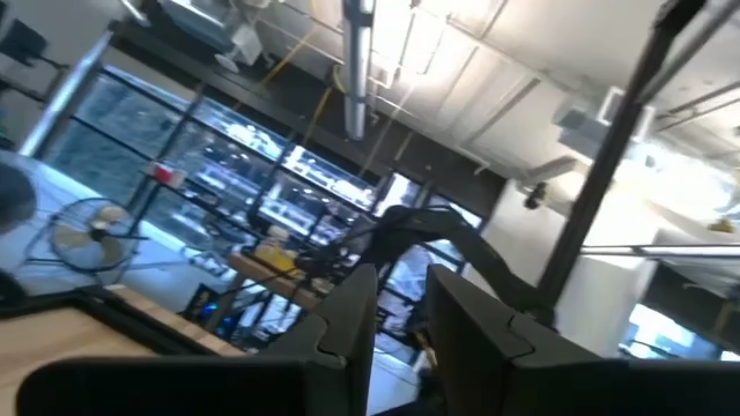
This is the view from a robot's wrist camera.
Distance from camera to pixel (x=289, y=42): does it exceed 2.6 metres? -> Yes.
Distance from camera to pixel (x=487, y=168): does it exceed 2.2 metres? -> Yes.
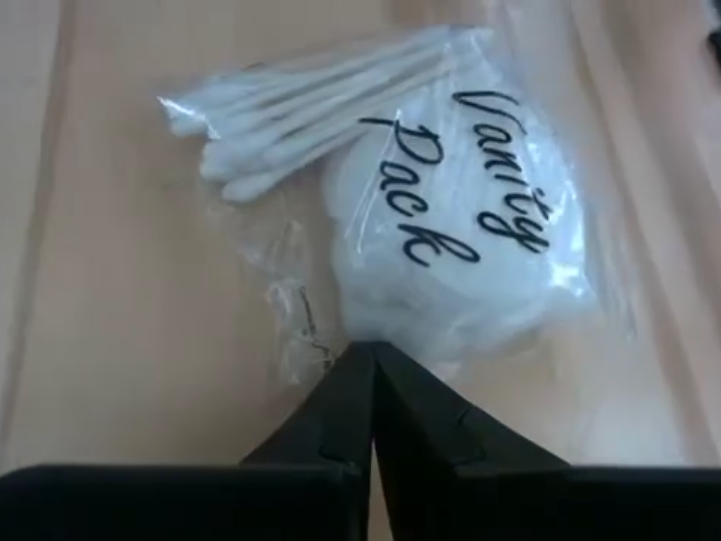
Distance from camera to pixel (x=527, y=241): does it exceed 0.23 metres? -> No.
Distance from camera to pixel (x=577, y=30): does it exceed 0.4 metres? -> No.
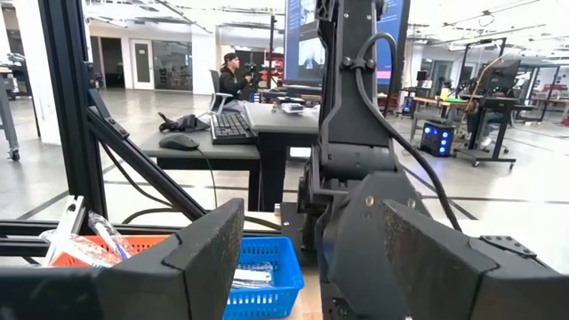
Distance from camera to pixel (x=454, y=160): does it exceed 2.2 metres? -> Yes.
Distance from camera to pixel (x=190, y=117): does it exceed 2 metres? -> No.
